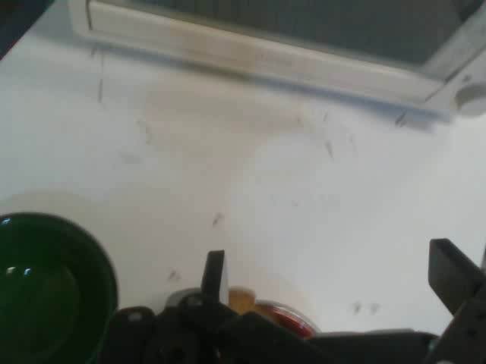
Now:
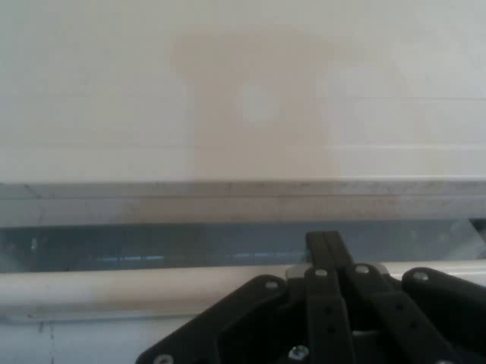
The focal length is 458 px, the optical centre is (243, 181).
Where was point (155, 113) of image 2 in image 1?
out of view
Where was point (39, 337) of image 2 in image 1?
[89, 62]
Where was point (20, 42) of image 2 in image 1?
out of view
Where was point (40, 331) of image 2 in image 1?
[90, 59]
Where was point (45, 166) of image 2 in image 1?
out of view
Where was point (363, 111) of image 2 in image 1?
out of view
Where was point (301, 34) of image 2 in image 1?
out of view
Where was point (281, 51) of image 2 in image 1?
out of view
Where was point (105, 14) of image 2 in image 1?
out of view
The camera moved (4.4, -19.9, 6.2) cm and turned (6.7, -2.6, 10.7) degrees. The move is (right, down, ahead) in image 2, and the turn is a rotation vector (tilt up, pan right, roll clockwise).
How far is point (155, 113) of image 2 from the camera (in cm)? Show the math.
In image 1: out of view, so can't triangulate
Estimated depth ≈ 25.0 cm
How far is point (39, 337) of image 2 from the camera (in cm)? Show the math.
In image 1: (89, 62)
Lens distortion: small
Corrected for the turn = (89, 62) rotated by (-6.7, 2.6, -10.7) degrees = (101, 146)
Shift in y = 146 - 337 = -191 px
Pixels from centre = 146 - 181 = -35 px
Depth = (focal length · move down - pixels from centre · move ahead) / shift = (458 · (-19.9) - (-35) · 6.2) / (-191) = (-9114.2 - (-217)) / (-191) = -8897.2 / (-191) = 46.6 cm
